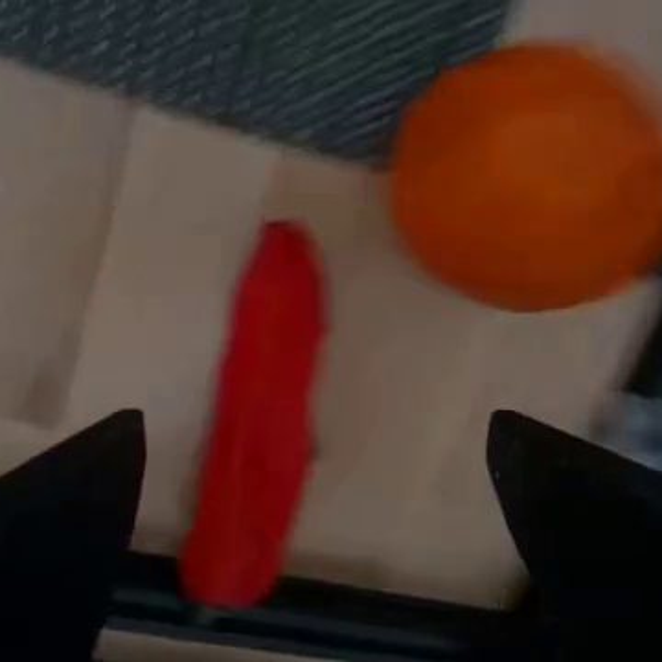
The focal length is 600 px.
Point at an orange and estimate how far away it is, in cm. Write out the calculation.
Pixel: (532, 181)
Endpoints: (521, 47), (543, 309)
Size in the image = √((543 − 521)² + (309 − 47)²) = 263 px
True size ≈ 6.5 cm
Distance = focal length × true size / size in the image = 600 × 6.5 / 263 = 14.8 cm
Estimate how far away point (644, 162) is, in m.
0.14
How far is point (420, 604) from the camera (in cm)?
24.9
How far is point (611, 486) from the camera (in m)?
0.07
